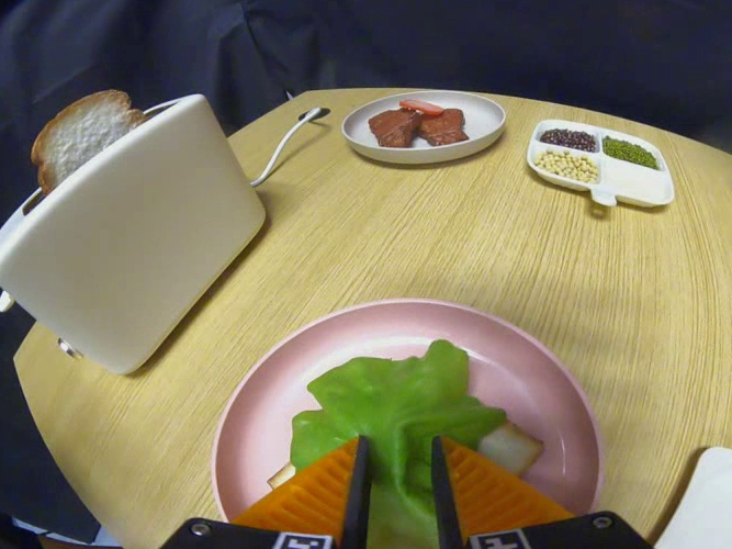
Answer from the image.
Q: Answer this for the image: the surface at [393, 75] closer to the camera than the pink plate @ [259, 414]? Write 1 for yes and 0 for no.
A: 0
Q: which is nearer, the surface at [148, 328] or the leafy greens @ [396, 396]
A: the leafy greens @ [396, 396]
Q: Give me the depth of the toaster @ [125, 238]. In centimeters, please.
A: about 21.4 cm
Q: ok so the surface at [294, 179] and the surface at [268, 309], which one is further away from the camera in this shot
A: the surface at [294, 179]
Q: Checking: how far is the surface at [562, 430] from my camera right now in centimeters?
A: about 14.6 cm
Q: Which sits further from the lens, the surface at [114, 227] or the surface at [342, 70]?
A: the surface at [342, 70]
Q: distance from the pink plate @ [259, 414] to the leafy greens @ [396, 396] in centimeters?
A: about 9.0 cm
